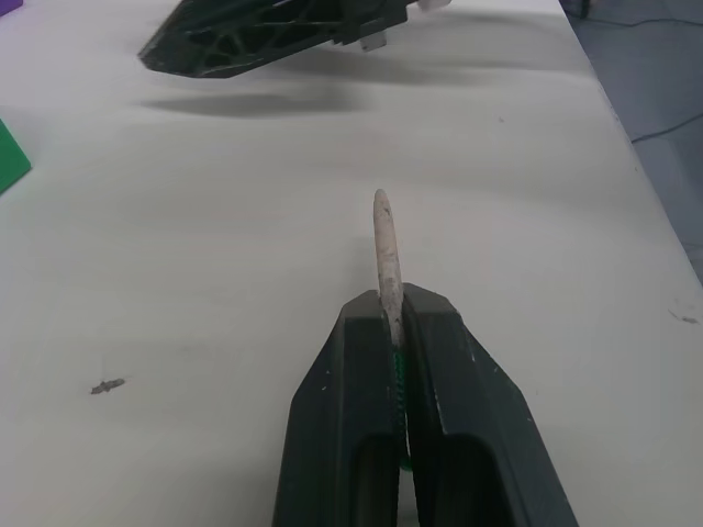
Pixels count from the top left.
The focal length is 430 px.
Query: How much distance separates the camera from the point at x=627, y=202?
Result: approx. 0.153 m
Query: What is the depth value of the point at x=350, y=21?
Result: approx. 0.159 m
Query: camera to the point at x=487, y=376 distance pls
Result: approx. 0.066 m
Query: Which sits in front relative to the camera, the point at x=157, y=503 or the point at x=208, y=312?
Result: the point at x=157, y=503
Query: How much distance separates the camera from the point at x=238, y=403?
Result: approx. 0.100 m
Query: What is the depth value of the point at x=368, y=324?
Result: approx. 0.076 m
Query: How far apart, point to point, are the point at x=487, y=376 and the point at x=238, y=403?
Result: approx. 0.060 m
